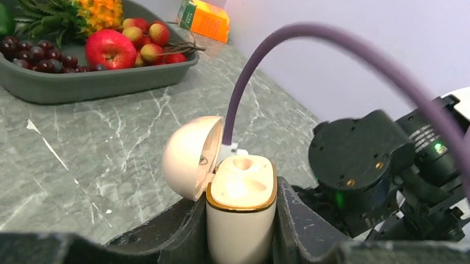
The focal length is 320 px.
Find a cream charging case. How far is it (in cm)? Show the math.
Pixel: (240, 190)
Edges: (190, 122), (267, 256)
Size in the image = sqrt((267 - 190)**2 + (256 - 122)**2) = 155 px
Physical size ~ 5.1 cm
Distance from the camera = focal length * physical size / size in the image = 320 * 5.1 / 155 = 10.5 cm
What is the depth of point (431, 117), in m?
0.120
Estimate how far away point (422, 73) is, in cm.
71.0
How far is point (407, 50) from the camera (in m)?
0.715
